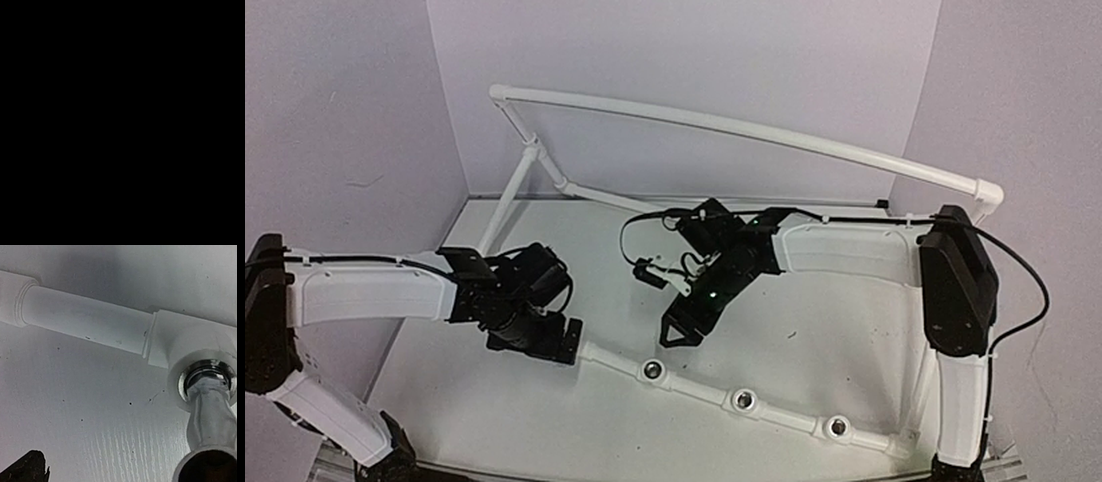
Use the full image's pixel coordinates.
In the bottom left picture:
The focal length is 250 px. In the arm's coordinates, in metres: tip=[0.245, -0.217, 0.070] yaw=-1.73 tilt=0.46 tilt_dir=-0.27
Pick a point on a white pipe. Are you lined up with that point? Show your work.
White pipe: at (88, 318)
Going straight down, the gripper lands at: (149, 416)
Offset right in the picture ≈ -0.037 m
Offset up in the picture ≈ 0.065 m
Picture right, in the arm's axes = (cos(yaw), sin(yaw)) = (cos(-1.73), sin(-1.73)) = (-0.159, -0.987)
Picture up, in the arm's axes = (-sin(yaw), cos(yaw)) = (0.987, -0.159)
Move = offset right × picture right + offset up × picture up = -0.037 × (-0.159, -0.987) + 0.065 × (0.987, -0.159) = (0.070, 0.026) m
Goal = tip + move = (0.245, -0.217) + (0.070, 0.026) = (0.315, -0.191) m
Length of the move = √(0.070² + 0.026²) = 0.075 m
Lined up (within 0.02 m)? 0.075 ≥ 0.02, so no
